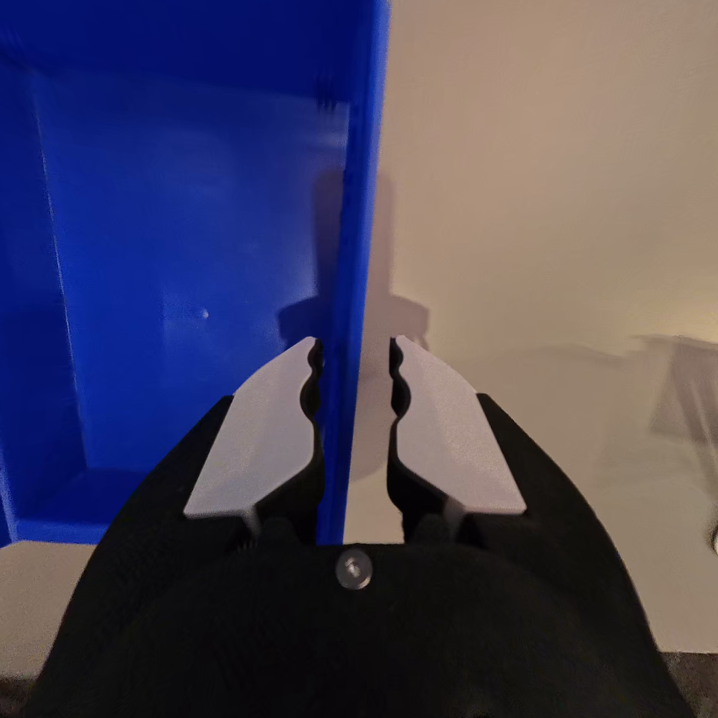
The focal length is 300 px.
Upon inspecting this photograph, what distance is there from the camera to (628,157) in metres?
0.19

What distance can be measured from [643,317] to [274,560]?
28.5 cm

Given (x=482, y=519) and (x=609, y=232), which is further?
(x=609, y=232)

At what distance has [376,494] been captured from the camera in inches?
9.75

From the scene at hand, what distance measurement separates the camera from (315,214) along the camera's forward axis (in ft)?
0.64

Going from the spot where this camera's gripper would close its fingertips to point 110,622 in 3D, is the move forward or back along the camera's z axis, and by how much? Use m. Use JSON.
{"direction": "back", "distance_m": 0.098}

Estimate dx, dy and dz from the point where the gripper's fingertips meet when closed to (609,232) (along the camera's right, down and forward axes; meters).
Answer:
(0.170, -0.078, 0.057)

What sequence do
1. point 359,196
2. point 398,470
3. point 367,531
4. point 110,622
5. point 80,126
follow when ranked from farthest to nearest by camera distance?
point 367,531 > point 80,126 > point 359,196 > point 398,470 > point 110,622

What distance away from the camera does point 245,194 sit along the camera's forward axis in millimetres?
191

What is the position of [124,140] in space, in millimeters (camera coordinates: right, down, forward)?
(-142, -132, 182)

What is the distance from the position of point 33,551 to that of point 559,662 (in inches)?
15.37

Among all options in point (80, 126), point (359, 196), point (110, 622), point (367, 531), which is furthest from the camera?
point (367, 531)

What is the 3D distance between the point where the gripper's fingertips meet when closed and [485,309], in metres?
0.12

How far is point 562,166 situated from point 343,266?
0.517 feet

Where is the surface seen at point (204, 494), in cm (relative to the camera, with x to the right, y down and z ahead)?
(-3.4, 3.0, 6.6)

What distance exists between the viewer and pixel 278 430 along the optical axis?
8.2cm

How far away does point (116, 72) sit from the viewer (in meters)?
0.17

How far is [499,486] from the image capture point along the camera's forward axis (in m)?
0.07

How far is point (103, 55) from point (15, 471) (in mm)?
239

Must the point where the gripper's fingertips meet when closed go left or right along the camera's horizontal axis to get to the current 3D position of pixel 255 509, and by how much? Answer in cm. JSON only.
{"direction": "left", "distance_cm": 2.0}

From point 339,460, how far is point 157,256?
17.9cm

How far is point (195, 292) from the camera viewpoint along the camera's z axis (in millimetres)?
204

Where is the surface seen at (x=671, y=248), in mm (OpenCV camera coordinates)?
(216, -76, 208)

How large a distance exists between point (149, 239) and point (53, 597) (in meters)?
0.33

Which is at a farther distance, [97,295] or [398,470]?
[97,295]

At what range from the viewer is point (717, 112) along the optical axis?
0.615 feet

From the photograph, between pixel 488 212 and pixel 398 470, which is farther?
pixel 488 212
